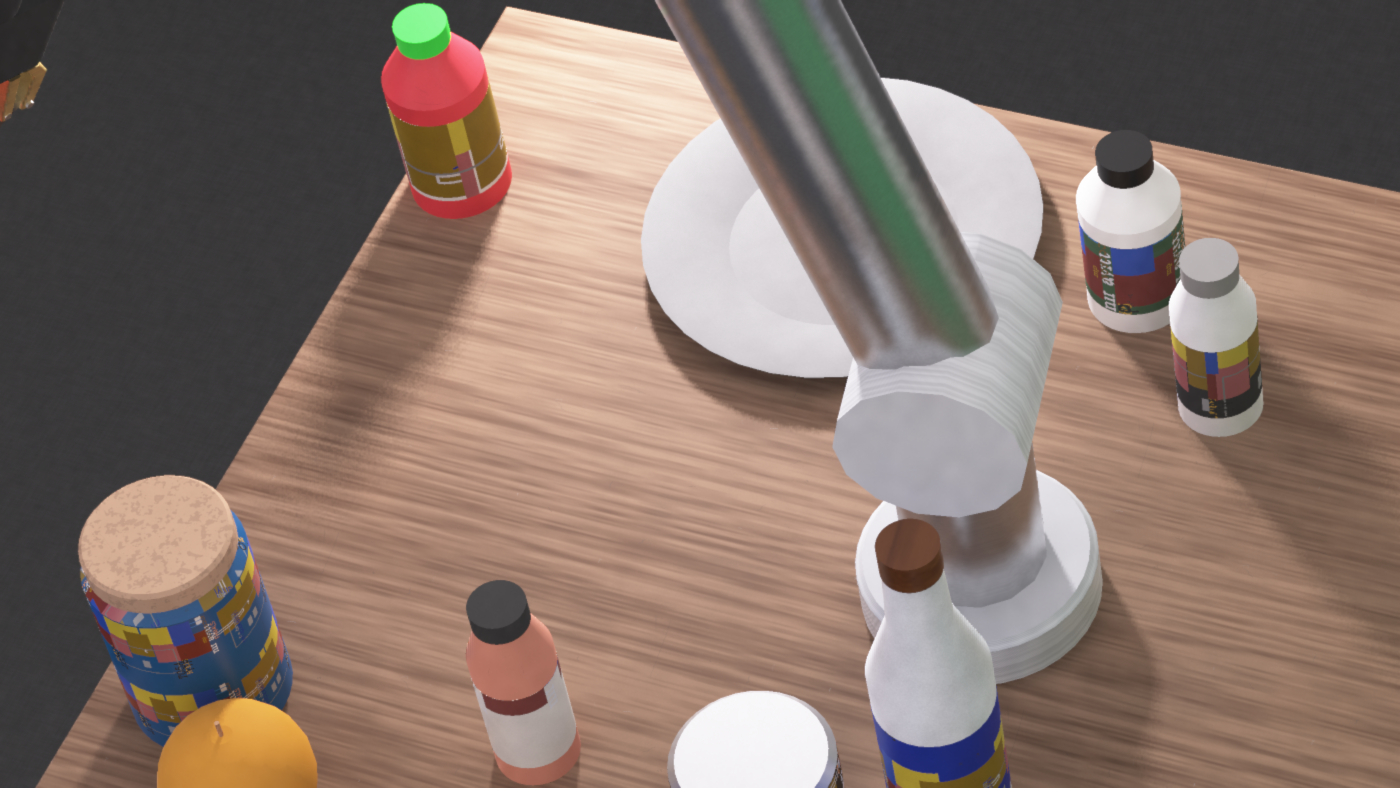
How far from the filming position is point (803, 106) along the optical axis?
6.570 feet

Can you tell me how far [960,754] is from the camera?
6.939 feet

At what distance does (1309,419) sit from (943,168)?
0.27 metres

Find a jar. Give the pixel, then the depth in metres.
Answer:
(180, 602), 2.217 metres

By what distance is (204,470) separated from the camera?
3.67m

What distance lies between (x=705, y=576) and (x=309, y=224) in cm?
155.5

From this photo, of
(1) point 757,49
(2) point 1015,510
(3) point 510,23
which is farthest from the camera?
(3) point 510,23

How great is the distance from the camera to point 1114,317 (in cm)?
240.1

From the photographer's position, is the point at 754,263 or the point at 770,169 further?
the point at 754,263

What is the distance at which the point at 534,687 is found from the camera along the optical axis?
221.1cm

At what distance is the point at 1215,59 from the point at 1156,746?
5.453 ft

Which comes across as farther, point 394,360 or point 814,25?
point 394,360

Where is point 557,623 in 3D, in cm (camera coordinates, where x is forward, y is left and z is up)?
(233.3, 7.4, -11.9)

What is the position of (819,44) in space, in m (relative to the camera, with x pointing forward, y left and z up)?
(1.990, -0.053, 0.155)

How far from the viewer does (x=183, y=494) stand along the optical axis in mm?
2249

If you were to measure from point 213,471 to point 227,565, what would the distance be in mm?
1455

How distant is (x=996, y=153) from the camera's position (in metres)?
2.49

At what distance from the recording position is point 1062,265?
2.44 metres
